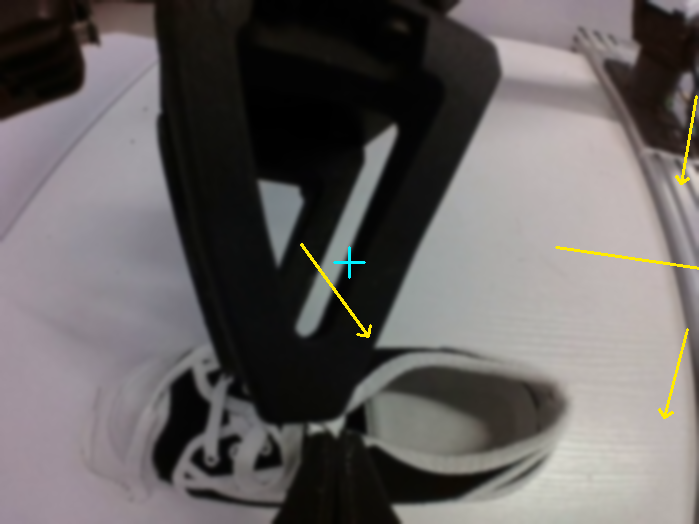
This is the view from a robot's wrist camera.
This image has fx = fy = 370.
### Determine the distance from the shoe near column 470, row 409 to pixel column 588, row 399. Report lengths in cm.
Best guess: 9.4 cm.

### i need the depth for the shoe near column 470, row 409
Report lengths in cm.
Looks like 16.2 cm.

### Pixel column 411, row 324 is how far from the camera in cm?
I'd estimate 22.9 cm.

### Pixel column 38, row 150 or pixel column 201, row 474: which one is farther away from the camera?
It's pixel column 38, row 150.

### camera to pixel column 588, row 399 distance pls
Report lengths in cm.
Maybe 18.4 cm.

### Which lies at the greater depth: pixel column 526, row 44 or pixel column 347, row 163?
Pixel column 526, row 44 sits farther back.

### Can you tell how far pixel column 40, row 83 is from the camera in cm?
6.9 cm, roughly.

